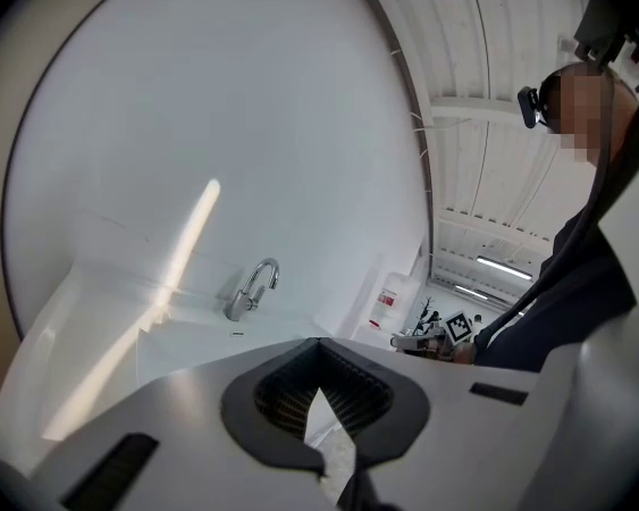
pixel (218,173) camera distance (m) ... 0.44
pixel (459,225) depth from viewpoint (m) ... 2.43
lens-to-pixel (346,282) distance (m) ... 1.22
pixel (394,288) camera depth (m) ... 1.22
dist pixel (218,173) to pixel (296,124) (m) ... 0.36
pixel (460,218) or pixel (296,124) in front ... pixel (296,124)
pixel (471,287) depth (from camera) (m) ... 4.75
dist pixel (460,218) to pixel (459,225) (m) ... 0.12
